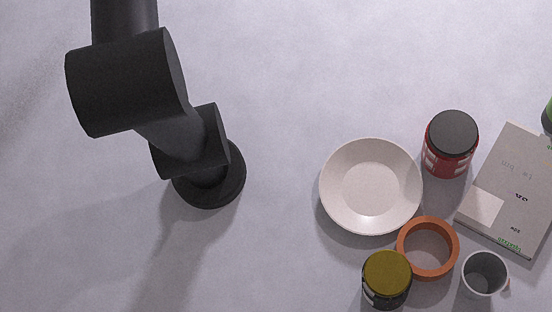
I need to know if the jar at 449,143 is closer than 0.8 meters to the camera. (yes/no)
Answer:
No
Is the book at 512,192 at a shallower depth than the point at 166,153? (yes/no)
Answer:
No
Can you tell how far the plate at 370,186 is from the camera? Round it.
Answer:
About 1.25 meters from the camera.
